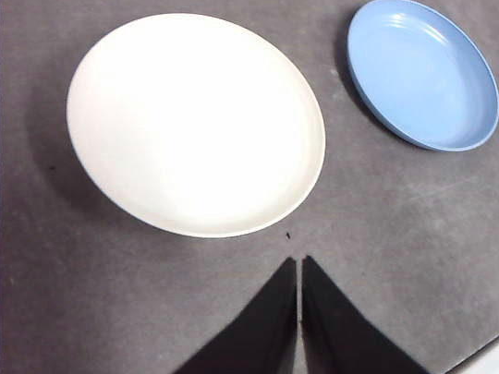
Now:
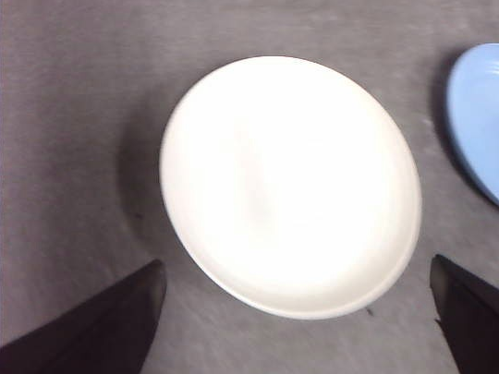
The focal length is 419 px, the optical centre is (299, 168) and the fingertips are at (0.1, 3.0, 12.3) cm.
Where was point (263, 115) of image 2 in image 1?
[174, 69]
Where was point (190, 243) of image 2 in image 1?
[103, 183]
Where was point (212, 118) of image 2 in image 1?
[121, 72]
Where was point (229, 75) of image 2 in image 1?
[135, 30]
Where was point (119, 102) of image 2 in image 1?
[25, 66]
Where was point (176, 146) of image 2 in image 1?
[84, 95]
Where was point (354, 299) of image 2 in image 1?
[268, 220]
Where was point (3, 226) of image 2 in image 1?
out of view
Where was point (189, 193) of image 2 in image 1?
[100, 141]
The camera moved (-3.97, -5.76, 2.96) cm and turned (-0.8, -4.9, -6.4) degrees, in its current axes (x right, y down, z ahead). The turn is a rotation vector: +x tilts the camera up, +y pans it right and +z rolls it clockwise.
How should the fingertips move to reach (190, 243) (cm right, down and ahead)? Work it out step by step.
In image 1: (103, 183)
Lens distortion: small
Corrected for the turn = (103, 183) rotated by (0.8, 4.9, 6.4) degrees = (145, 158)
Shift in y = 158 - 243 = -85 px
Pixels from centre = 158 - 168 = -10 px
Depth = (focal length * move down - pixels from centre * move ahead) / shift = (419 * (-5.76) - (-10) * 2.96) / (-85) = (-2413.44 - (-29.6)) / (-85) = -2383.84 / (-85) = 28.0 cm
Right of the camera = (x - centre x) * depth / focal length = (190 - 299) * 28.0 / 419 = -7.3 cm
Down from the camera = (y - centre y) * depth / focal length = (243 - 168) * 28.0 / 419 = 5.0 cm
From the fingertips = (right, down, depth) - fingertips = (-7.3, 5.0, 28.0) - (0.1, 3.0, 12.3) = (-7.4, 2.0, 15.7) cm
Would closing now pinch that exact spot? no
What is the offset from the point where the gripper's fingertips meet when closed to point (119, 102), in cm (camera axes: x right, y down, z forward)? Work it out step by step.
In image 1: (25, 66)
Lens distortion: small
Corrected for the turn = (25, 66) rotated by (0.8, 4.9, 6.4) degrees = (85, 38)
Shift in y = 38 - 102 = -64 px
Pixels from centre = 38 - 168 = -130 px
Depth = (focal length * move down - pixels from centre * move ahead) / shift = (419 * (-5.76) - (-130) * 2.96) / (-64) = (-2413.44 - (-384.8)) / (-64) = -2028.64 / (-64) = 31.7 cm
Right of the camera = (x - centre x) * depth / focal length = (119 - 299) * 31.7 / 419 = -13.6 cm
Down from the camera = (y - centre y) * depth / focal length = (102 - 168) * 31.7 / 419 = -5.0 cm
From the fingertips = (right, down, depth) - fingertips = (-13.6, -5.0, 31.7) - (0.1, 3.0, 12.3) = (-13.7, -8.0, 19.4) cm
Would closing now pinch that exact spot? no
